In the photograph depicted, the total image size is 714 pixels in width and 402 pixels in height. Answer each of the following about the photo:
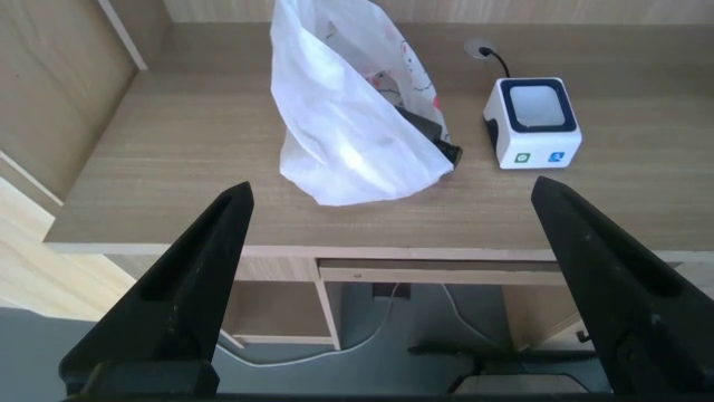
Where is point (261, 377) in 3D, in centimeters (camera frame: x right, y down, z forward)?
(-24.5, 44.7, 100.0)

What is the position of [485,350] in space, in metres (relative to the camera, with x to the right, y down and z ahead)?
(0.367, 0.386, 1.031)

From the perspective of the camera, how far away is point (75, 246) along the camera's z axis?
1.448 feet

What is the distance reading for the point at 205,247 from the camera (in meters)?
0.10

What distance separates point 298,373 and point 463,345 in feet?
1.51

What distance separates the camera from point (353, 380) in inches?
39.16

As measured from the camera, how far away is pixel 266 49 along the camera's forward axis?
0.64 meters

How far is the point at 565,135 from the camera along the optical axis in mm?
449

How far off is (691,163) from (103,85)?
84.0 centimetres

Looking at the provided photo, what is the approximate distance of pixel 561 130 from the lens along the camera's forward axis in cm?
45.0

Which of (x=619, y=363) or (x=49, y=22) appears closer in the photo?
(x=619, y=363)

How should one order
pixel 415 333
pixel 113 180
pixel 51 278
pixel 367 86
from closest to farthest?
pixel 367 86 < pixel 113 180 < pixel 51 278 < pixel 415 333

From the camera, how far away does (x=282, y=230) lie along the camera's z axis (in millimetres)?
442

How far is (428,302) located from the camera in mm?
1103

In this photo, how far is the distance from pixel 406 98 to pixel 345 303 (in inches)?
28.33

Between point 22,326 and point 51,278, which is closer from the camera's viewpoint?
point 51,278

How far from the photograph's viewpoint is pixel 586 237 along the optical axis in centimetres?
9.8

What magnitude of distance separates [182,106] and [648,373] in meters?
0.61

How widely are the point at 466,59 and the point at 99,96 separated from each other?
0.57 metres

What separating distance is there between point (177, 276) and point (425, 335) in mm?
1048

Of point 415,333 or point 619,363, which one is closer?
point 619,363

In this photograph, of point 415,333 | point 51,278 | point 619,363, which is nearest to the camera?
point 619,363

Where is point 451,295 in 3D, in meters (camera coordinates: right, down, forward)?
(0.292, 0.253, 1.112)
